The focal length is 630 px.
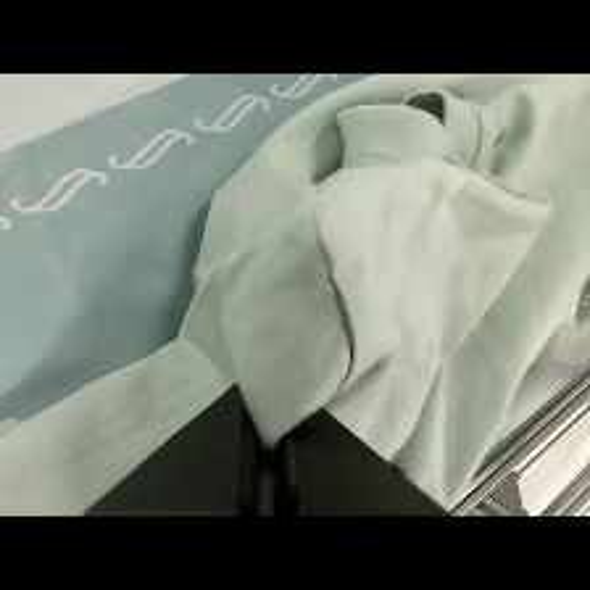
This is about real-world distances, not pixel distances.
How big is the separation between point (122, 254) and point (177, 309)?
35 mm

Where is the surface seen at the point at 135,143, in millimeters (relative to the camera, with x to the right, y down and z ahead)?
(-50, -58, 227)

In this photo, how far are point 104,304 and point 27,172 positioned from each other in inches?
2.22

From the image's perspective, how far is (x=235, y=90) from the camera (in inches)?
9.57

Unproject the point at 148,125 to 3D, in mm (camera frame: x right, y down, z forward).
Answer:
(-45, -65, 227)

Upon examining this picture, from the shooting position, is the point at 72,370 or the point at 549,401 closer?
the point at 72,370

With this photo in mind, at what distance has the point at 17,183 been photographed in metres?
0.208

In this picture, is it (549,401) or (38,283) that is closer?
(38,283)

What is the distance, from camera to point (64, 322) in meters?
0.233

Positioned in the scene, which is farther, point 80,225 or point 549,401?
point 549,401

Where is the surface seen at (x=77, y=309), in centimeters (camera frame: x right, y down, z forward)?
(-7.3, 0.2, 23.5)

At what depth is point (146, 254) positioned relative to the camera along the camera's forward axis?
24.4cm

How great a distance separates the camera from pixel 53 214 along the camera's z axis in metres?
0.218

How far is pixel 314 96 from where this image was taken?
266 millimetres

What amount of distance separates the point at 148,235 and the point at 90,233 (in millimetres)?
23

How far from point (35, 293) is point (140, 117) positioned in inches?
2.87

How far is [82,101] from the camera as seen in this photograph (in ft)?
0.692

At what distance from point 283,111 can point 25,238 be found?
0.373 ft

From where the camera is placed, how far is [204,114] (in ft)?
0.783

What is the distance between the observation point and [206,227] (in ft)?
0.819
